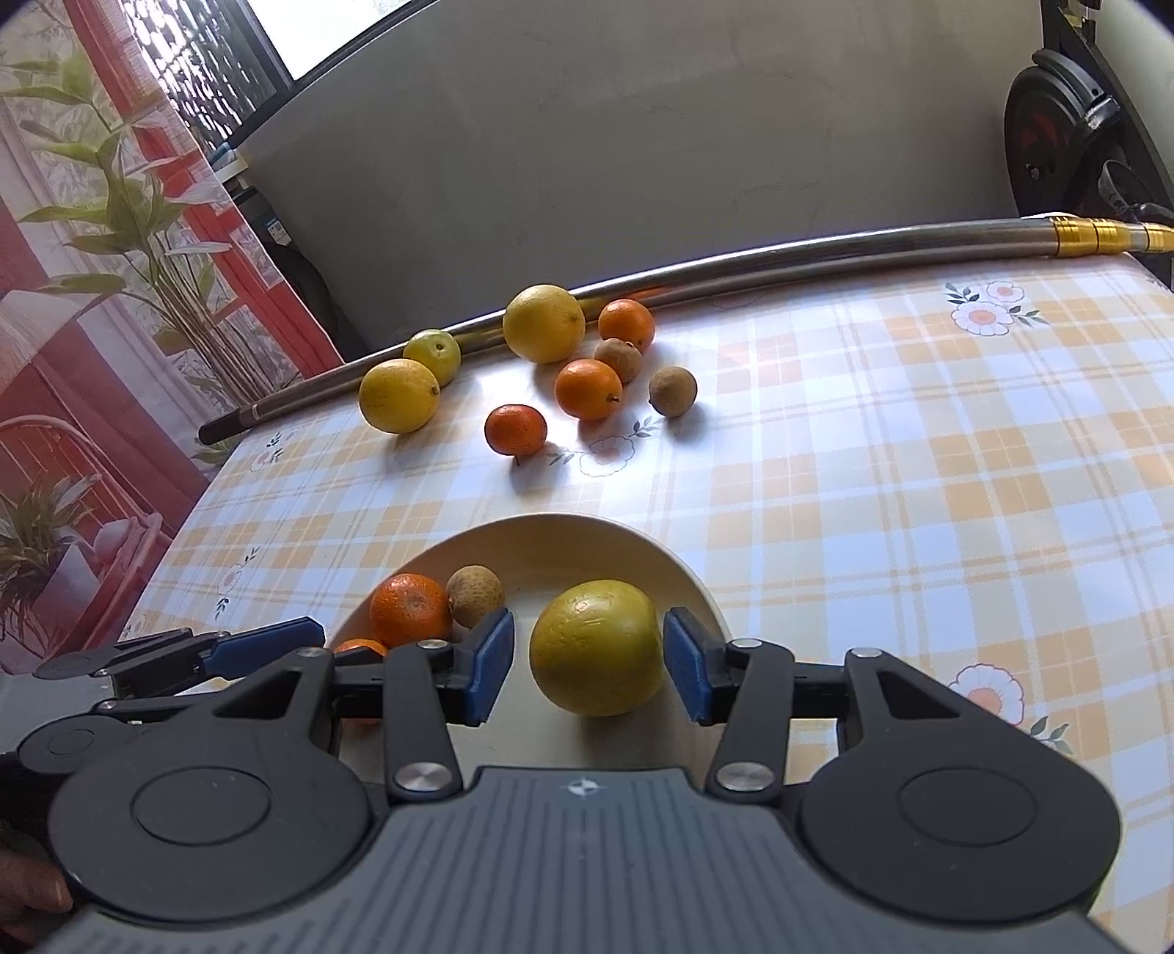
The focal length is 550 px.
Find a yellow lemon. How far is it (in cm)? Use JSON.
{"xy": [397, 392], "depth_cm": 36.9}
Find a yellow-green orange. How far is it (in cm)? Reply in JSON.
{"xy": [544, 326], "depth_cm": 35.4}
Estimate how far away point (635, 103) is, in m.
1.046
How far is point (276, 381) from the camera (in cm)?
92.0
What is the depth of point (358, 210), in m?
1.373
